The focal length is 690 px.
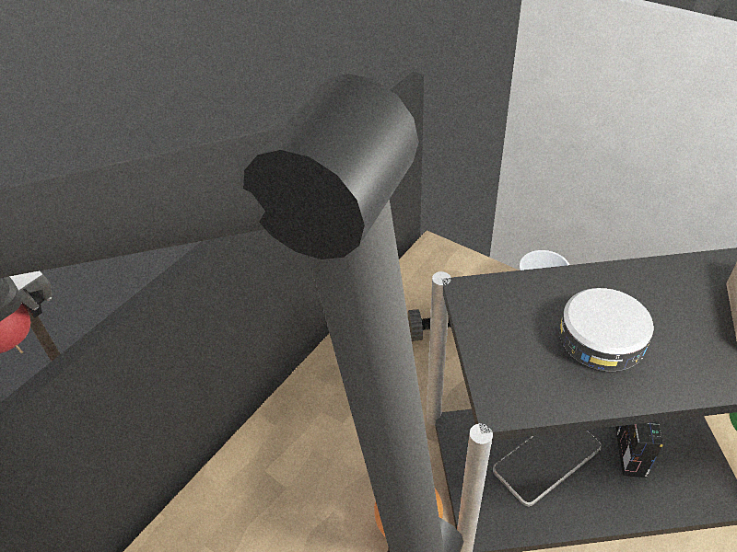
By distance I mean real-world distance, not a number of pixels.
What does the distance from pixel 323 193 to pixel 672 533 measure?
2.448 feet

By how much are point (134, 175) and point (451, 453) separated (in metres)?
0.671

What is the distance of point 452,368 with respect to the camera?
103.2cm

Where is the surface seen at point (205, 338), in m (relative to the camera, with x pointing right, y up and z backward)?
(-0.202, -0.077, -0.855)

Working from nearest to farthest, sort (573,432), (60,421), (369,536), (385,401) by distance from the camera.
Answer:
(385,401), (60,421), (369,536), (573,432)

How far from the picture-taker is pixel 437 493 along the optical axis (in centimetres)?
83.3

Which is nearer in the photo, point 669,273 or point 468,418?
point 669,273

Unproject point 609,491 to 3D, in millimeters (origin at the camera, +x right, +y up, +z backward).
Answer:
(304, -273, -872)

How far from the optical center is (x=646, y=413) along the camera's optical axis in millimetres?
638

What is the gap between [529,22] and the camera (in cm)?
123.4

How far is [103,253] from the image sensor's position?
1.241 ft

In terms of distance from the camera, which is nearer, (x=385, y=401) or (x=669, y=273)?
(x=385, y=401)

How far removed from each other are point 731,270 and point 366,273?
1.822 feet

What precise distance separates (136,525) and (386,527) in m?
0.453

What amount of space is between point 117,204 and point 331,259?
0.114 metres

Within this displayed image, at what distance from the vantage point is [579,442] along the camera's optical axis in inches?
35.95

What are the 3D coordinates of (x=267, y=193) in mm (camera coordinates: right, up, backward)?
(-49, 40, -338)

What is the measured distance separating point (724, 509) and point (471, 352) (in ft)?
1.398

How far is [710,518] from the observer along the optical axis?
843 millimetres

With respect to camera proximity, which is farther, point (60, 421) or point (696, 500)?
point (696, 500)

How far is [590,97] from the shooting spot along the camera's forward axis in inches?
49.36

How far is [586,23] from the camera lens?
3.850ft

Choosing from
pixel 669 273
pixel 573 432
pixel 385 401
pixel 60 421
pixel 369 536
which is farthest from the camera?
pixel 573 432
